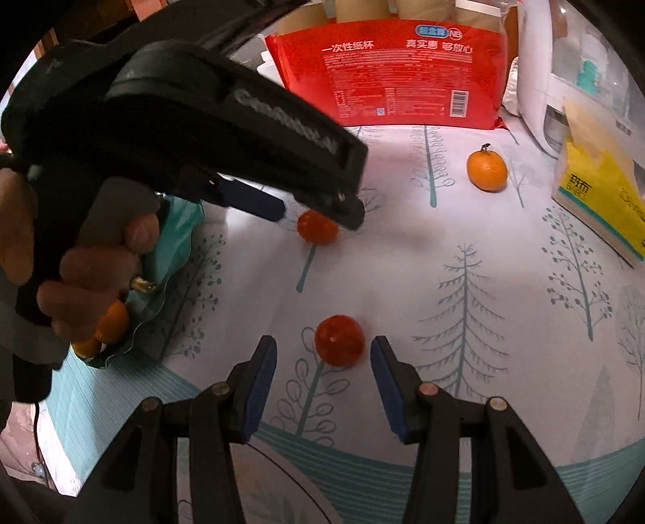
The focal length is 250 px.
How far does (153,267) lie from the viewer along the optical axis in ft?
0.698

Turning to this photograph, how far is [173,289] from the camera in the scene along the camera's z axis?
0.196 metres

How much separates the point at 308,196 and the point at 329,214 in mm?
23

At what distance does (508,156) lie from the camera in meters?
0.198

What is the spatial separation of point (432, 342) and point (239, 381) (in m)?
0.105

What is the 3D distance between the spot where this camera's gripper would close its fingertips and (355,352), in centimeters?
1.8

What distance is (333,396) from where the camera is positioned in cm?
12.6

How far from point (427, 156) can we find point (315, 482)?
0.289 meters

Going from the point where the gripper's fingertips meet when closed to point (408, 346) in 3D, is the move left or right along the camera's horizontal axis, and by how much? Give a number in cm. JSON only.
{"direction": "right", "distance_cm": 4.8}

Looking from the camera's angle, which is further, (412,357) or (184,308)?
(184,308)

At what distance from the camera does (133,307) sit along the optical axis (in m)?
0.190

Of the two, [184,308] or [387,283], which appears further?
[184,308]

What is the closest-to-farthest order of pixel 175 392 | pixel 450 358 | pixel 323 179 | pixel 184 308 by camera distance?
pixel 323 179 < pixel 450 358 < pixel 175 392 < pixel 184 308

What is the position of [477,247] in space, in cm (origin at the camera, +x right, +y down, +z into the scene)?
(11.1, -2.2, 15.2)

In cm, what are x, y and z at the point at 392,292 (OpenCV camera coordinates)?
(4.4, 0.9, 15.1)

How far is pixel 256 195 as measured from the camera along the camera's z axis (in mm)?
160

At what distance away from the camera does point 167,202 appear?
258mm

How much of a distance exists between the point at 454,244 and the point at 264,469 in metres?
0.193

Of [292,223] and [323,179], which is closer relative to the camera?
[323,179]

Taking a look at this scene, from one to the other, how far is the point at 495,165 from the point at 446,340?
0.153 meters

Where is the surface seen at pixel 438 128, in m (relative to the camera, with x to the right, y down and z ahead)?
(0.146, -0.188, 0.246)

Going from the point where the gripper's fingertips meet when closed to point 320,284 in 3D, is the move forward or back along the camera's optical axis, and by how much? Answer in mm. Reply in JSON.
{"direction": "forward", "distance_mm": 37}

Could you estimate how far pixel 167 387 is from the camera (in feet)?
0.483

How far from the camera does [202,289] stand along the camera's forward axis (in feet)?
0.617

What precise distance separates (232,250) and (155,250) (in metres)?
0.110

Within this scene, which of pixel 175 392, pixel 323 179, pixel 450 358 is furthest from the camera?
pixel 175 392

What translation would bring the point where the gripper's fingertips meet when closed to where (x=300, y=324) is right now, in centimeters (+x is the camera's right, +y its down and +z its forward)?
(-1.6, -0.7, 2.5)
